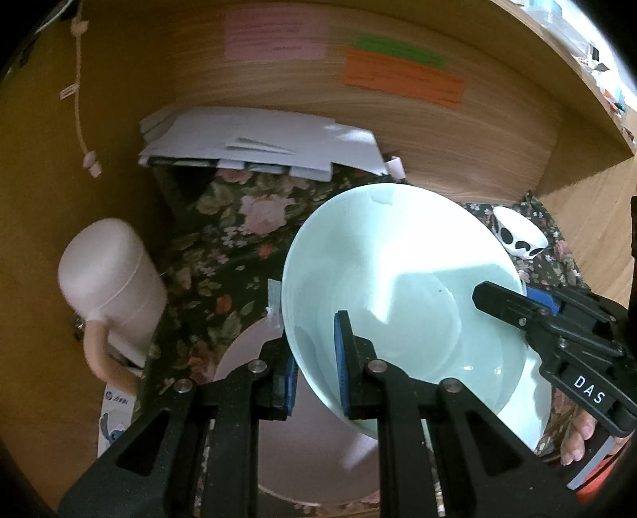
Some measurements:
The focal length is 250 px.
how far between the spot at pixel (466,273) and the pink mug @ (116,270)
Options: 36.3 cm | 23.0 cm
23.0 cm
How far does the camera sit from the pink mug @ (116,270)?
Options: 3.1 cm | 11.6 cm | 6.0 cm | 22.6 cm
11.6 cm
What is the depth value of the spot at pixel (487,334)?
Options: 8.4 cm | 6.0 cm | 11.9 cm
11.9 cm
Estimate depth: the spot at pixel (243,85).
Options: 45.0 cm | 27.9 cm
27.9 cm
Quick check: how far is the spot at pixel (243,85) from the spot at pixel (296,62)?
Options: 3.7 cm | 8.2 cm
8.2 cm
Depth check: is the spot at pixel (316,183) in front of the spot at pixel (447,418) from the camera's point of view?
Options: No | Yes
No
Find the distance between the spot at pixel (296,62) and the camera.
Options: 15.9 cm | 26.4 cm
26.4 cm
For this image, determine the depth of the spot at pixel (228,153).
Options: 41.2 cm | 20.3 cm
20.3 cm
